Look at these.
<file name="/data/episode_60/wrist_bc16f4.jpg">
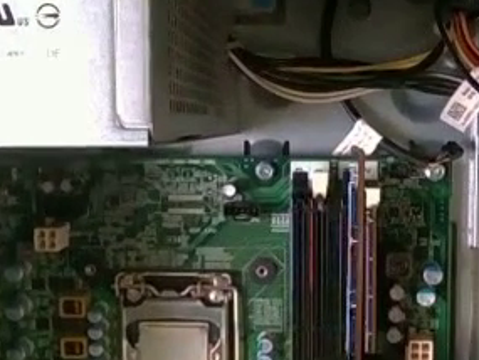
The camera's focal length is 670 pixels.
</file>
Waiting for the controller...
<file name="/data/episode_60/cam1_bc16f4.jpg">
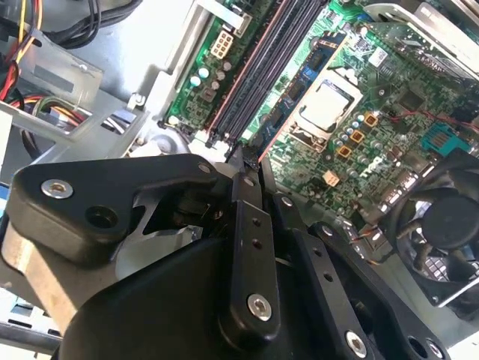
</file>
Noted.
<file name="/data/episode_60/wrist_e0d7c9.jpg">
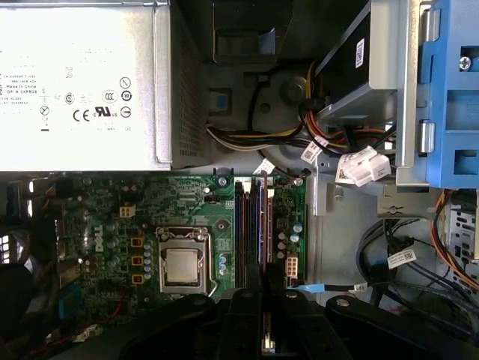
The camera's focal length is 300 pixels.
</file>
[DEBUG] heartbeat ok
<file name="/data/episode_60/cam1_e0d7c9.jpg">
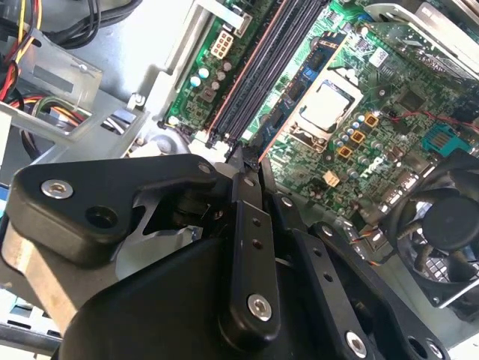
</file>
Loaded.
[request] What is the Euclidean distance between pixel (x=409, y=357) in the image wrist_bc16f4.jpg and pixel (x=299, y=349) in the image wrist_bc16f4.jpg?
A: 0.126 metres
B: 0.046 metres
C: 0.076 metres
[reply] B: 0.046 metres
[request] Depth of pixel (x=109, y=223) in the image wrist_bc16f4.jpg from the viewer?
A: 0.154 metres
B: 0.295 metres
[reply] B: 0.295 metres
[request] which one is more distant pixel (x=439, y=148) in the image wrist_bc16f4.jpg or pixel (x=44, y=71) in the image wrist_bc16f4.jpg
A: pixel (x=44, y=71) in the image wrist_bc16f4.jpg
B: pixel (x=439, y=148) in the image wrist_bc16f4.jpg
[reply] B: pixel (x=439, y=148) in the image wrist_bc16f4.jpg
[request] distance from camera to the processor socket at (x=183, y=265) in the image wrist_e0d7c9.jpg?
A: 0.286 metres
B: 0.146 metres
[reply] A: 0.286 metres
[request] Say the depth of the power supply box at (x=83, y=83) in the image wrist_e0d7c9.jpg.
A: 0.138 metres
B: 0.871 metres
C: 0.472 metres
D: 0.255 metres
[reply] A: 0.138 metres
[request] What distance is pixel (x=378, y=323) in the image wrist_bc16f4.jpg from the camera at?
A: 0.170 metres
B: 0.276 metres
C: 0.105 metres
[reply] B: 0.276 metres
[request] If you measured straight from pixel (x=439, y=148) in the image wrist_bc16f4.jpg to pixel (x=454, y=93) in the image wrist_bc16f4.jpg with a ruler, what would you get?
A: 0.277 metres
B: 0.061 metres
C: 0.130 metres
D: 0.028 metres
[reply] D: 0.028 metres
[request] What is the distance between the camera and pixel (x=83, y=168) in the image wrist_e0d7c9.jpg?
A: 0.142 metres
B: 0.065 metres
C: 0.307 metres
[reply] A: 0.142 metres
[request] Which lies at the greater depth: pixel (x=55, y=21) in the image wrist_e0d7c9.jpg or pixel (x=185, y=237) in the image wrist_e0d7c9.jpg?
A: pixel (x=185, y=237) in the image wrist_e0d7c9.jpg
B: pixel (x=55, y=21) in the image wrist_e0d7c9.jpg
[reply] A: pixel (x=185, y=237) in the image wrist_e0d7c9.jpg
